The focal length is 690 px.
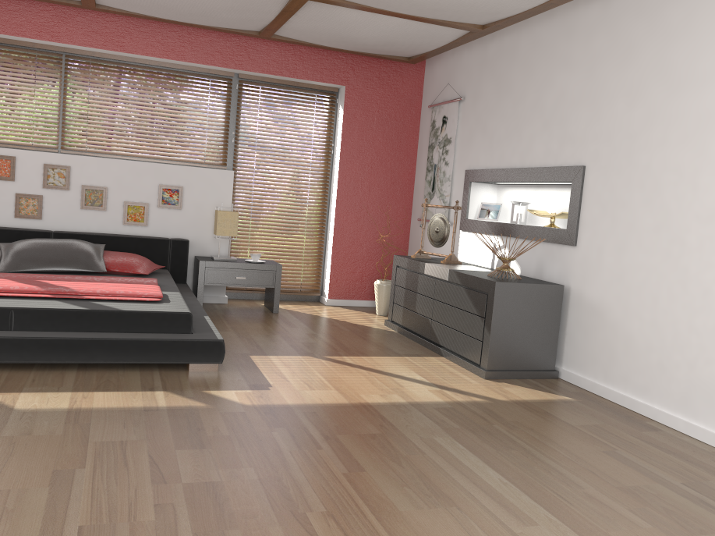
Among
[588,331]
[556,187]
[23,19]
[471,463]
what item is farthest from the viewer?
[23,19]

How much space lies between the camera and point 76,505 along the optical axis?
2168 millimetres

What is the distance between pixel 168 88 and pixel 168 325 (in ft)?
10.2

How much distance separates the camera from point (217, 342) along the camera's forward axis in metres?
3.87

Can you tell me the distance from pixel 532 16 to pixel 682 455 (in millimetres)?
2982

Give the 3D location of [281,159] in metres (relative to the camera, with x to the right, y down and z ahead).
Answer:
(-0.73, -1.03, 6.60)

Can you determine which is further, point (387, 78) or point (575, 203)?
point (387, 78)

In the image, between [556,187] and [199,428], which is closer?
[199,428]

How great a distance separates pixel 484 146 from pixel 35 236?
368cm

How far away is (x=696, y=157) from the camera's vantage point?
137 inches

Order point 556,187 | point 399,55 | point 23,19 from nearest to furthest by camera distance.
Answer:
1. point 556,187
2. point 23,19
3. point 399,55

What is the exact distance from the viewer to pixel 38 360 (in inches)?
141

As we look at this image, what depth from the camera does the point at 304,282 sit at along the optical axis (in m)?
6.89

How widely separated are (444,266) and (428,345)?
1.92 feet

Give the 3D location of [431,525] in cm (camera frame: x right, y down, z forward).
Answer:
(24, 83, 222)

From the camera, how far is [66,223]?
19.1ft

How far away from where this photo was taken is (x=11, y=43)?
5.77m

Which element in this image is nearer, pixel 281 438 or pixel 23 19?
pixel 281 438

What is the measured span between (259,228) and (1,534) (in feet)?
15.7

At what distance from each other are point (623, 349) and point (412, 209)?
10.8 ft

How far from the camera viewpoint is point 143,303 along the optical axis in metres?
4.11

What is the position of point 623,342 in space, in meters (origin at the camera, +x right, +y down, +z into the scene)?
(1.52, 0.43, 3.93)

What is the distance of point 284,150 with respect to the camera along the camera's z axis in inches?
261
